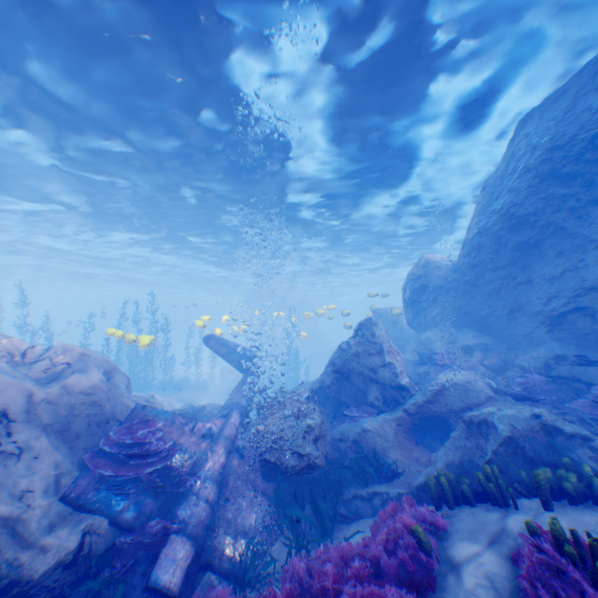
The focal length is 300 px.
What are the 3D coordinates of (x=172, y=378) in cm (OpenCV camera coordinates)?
(-1092, 689, 2580)

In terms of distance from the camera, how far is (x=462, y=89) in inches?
399

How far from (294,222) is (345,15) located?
14333mm

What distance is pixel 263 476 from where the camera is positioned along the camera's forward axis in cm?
810

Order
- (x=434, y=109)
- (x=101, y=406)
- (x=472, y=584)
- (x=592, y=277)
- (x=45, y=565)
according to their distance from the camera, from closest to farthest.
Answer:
(x=472, y=584)
(x=45, y=565)
(x=101, y=406)
(x=592, y=277)
(x=434, y=109)

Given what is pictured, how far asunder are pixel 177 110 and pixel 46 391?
401 inches

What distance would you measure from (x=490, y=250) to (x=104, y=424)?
14236mm

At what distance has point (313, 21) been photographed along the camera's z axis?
26.2 feet

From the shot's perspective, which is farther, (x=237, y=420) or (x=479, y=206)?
(x=479, y=206)

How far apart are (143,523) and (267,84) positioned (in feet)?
41.2

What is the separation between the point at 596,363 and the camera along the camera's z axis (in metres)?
8.34

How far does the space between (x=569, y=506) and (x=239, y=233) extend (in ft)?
75.8

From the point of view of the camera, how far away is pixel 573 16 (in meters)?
7.82

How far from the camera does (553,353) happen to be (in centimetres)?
952

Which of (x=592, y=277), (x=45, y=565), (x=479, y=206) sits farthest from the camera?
(x=479, y=206)

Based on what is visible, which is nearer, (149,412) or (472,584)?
(472,584)

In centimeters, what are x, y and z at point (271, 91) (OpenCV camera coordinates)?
(-94, -713, 1025)

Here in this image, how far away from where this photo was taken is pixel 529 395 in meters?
8.87

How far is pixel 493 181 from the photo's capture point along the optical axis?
11875 mm

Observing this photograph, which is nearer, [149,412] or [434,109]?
[149,412]

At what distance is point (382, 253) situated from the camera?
97.8 ft

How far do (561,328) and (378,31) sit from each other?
10502 mm

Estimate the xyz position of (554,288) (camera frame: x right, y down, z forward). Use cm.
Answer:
(848, -36, 992)
